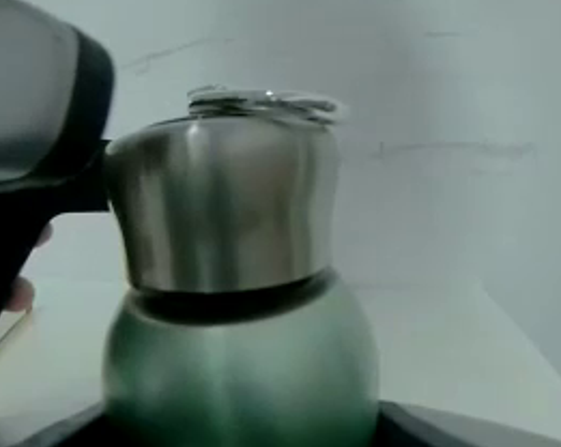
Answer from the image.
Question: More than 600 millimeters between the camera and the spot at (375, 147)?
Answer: No.

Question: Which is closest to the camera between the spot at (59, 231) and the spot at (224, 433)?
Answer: The spot at (224, 433).

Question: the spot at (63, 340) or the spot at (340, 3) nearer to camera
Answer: The spot at (63, 340).

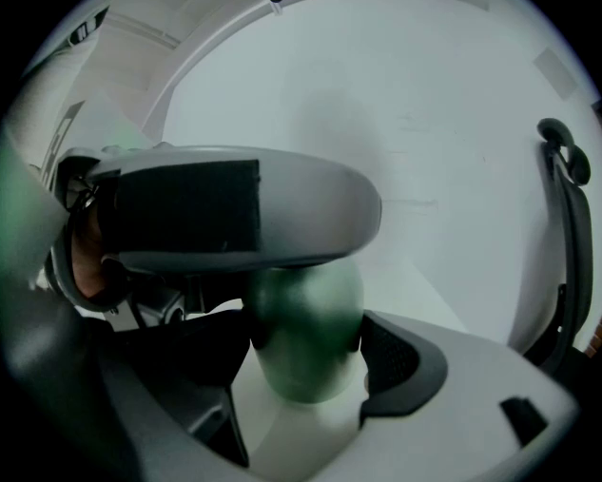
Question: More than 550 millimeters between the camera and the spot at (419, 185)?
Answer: No.

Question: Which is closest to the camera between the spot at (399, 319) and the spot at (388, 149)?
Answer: The spot at (399, 319).

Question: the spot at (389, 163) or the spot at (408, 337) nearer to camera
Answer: The spot at (408, 337).

